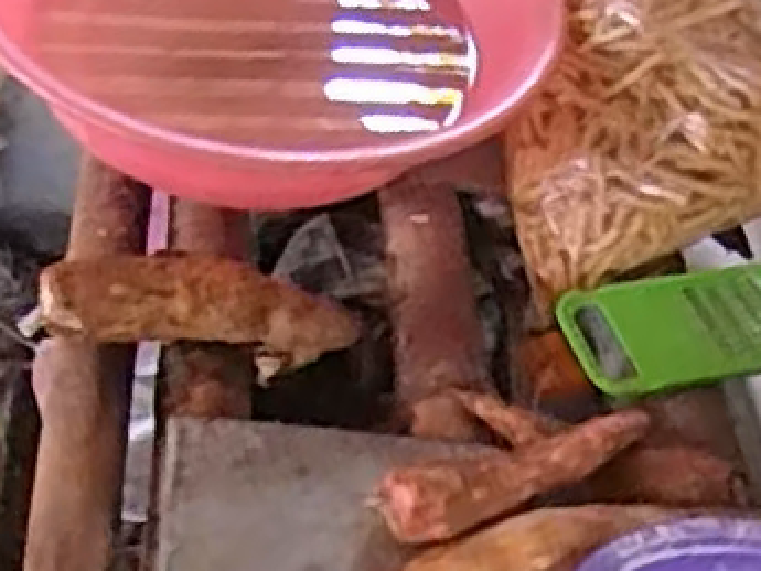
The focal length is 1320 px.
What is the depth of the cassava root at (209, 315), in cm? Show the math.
Endpoints: (40, 272), (357, 340)
Physical size ≈ 19.0 cm
Apparent size = √((357 − 40)² + (340 − 272)²) = 324 px
Depth = focal length × physical size / apparent size = 1320 × 19.0 / 324 = 77.4 cm
